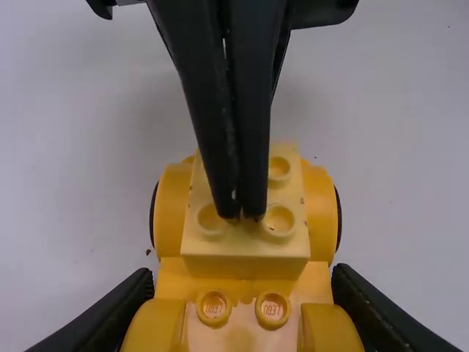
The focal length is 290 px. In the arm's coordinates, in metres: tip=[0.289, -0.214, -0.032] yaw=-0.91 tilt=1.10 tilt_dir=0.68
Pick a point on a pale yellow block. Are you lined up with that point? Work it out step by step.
Pale yellow block: at (246, 247)
Going straight down, the gripper lands at: (242, 282)
Gap right in the image ~ 0.002 m
Gap up in the image ~ 0.000 m
Image right, in the arm's axes = (cos(yaw), sin(yaw)) = (cos(-0.91), sin(-0.91)) = (0.614, -0.790)
Image up, in the arm's axes = (-sin(yaw), cos(yaw)) = (0.790, 0.614)
Move = gap right * image right + gap up * image up = 0.002 * (0.614, -0.790) + 0.000 * (0.790, 0.614) = (0.001, -0.002) m
New position = tip + move = (0.289, -0.214) + (0.001, -0.002) = (0.290, -0.216) m
Distance to move = sqrt(0.001**2 + (-0.002)**2) = 0.002 m
Lined up (within 0.02 m)? 0.002 < 0.02, so yes
